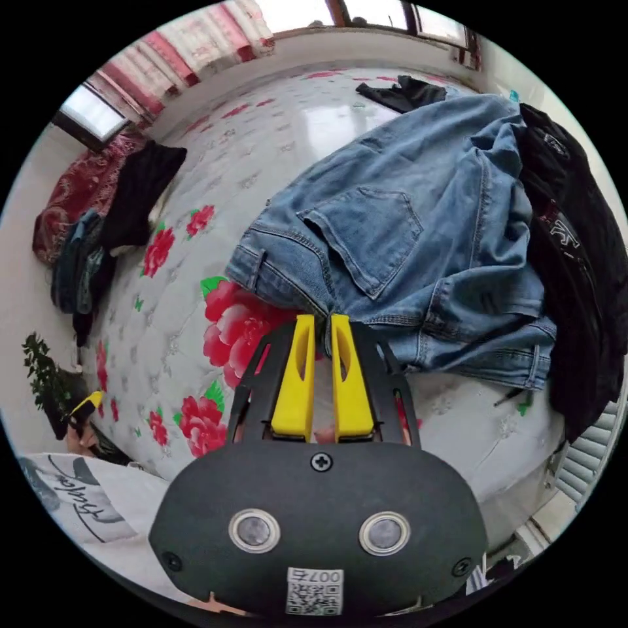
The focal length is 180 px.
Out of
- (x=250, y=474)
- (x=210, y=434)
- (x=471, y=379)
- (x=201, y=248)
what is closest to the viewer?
(x=250, y=474)

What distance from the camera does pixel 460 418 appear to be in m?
0.17

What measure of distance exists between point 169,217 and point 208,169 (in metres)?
0.18

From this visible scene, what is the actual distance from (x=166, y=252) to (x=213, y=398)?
366 mm

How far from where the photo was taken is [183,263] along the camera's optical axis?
0.32 meters

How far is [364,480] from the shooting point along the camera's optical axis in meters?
0.04

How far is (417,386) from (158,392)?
0.48m

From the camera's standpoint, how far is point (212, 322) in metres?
0.27

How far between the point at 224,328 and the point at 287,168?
0.33 meters

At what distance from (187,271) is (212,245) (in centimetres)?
7.6

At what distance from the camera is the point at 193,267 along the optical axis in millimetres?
303

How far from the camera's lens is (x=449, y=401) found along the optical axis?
0.17m

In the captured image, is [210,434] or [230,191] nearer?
[210,434]

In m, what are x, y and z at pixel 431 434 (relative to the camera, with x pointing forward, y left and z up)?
(0.174, -0.144, -0.140)

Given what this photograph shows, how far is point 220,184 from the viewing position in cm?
33.2

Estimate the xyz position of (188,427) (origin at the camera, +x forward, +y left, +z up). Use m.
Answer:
(0.259, 0.239, -0.200)

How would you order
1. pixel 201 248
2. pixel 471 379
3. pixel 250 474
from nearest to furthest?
pixel 250 474 < pixel 471 379 < pixel 201 248

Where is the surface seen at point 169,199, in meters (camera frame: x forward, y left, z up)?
(0.400, 0.470, 0.390)

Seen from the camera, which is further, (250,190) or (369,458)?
(250,190)

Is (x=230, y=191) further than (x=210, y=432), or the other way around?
(x=230, y=191)

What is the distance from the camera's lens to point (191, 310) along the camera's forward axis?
28.8 cm

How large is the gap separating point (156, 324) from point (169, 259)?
0.506 ft

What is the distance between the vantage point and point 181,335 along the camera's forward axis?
287mm
